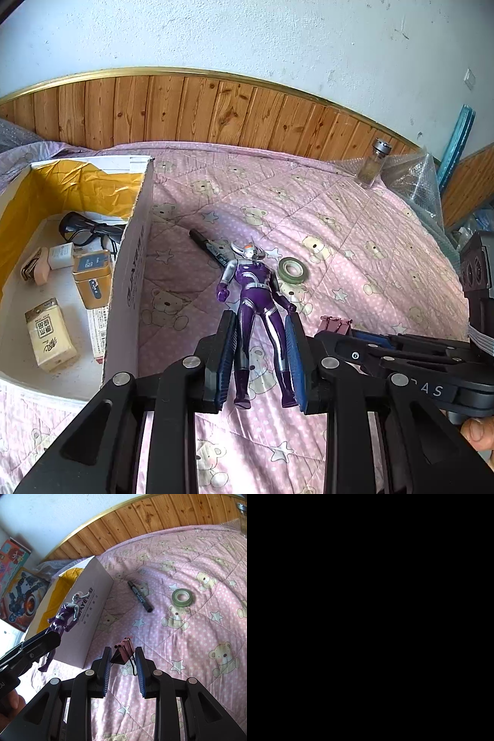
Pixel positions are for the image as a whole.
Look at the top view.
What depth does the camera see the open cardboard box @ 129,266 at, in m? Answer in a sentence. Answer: The depth of the open cardboard box @ 129,266 is 0.198 m.
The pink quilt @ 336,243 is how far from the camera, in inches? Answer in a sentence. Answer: The estimated depth of the pink quilt @ 336,243 from the camera is 17.7 in.
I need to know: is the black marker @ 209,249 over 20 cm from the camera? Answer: Yes.
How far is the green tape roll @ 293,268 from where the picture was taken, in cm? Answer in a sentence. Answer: The distance between the lens and the green tape roll @ 293,268 is 37.2 cm.
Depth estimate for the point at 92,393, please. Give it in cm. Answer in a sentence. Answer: The point at 92,393 sits 17.2 cm from the camera.
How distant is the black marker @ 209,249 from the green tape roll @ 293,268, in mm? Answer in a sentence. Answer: The distance separating the green tape roll @ 293,268 and the black marker @ 209,249 is roughly 137 mm.
